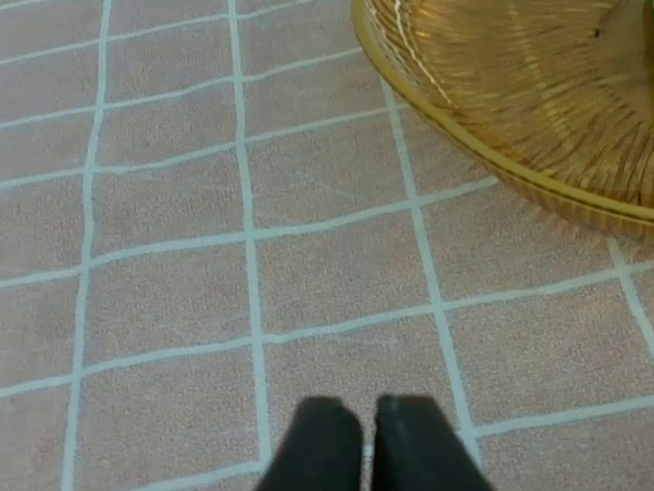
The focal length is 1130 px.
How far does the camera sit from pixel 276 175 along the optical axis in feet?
1.089

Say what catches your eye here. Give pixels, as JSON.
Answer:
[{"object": "amber plate", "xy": [484, 144]}]

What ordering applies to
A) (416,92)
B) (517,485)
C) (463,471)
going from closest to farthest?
(463,471)
(517,485)
(416,92)

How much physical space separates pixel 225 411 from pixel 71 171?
0.113 m

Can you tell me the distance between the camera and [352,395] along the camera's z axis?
0.879 feet

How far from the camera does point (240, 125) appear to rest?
0.352 m

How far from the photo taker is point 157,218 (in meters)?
0.328

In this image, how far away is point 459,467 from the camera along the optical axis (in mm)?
99

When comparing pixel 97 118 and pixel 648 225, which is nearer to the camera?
pixel 648 225

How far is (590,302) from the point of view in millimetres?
271

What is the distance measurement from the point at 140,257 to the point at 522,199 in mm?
106

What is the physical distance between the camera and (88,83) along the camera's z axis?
38.3 centimetres

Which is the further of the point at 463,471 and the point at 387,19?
the point at 387,19

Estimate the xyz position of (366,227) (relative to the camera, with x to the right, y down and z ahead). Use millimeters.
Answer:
(11, -5, 309)

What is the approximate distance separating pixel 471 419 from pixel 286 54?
0.542 ft

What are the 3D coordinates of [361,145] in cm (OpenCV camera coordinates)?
(1.0, -3.0, 33.4)

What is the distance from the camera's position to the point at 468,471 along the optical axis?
0.098m

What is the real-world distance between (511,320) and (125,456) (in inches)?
3.82
